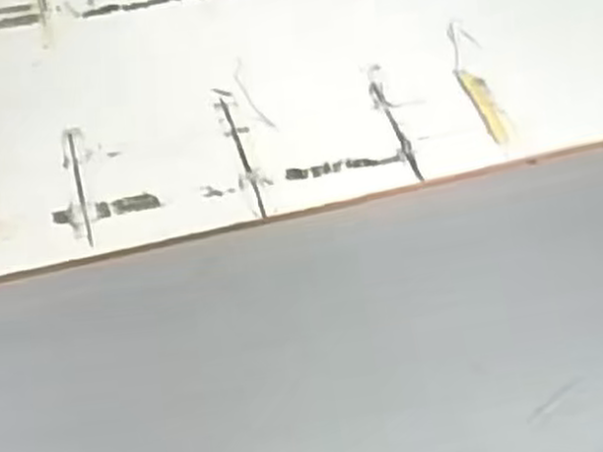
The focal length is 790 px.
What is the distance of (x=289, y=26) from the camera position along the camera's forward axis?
61.7 centimetres

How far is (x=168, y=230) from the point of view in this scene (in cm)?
50.8

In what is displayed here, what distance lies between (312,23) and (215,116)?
0.123 metres

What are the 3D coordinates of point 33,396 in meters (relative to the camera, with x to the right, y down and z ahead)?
(-0.162, 0.103, 0.465)

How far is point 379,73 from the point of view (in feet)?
1.982

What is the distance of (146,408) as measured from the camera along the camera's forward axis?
0.493 meters

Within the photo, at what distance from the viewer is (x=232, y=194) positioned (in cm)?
52.7

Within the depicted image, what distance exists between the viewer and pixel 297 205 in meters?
0.532

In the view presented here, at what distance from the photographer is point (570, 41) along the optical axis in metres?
0.650

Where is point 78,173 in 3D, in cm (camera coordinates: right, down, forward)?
(-15.1, -3.5, 51.7)

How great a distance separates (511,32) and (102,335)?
390 mm

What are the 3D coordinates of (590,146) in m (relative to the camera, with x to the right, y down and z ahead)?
(0.199, -0.058, 0.601)

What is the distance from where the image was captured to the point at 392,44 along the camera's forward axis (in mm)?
621

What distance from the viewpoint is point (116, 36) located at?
58.9cm
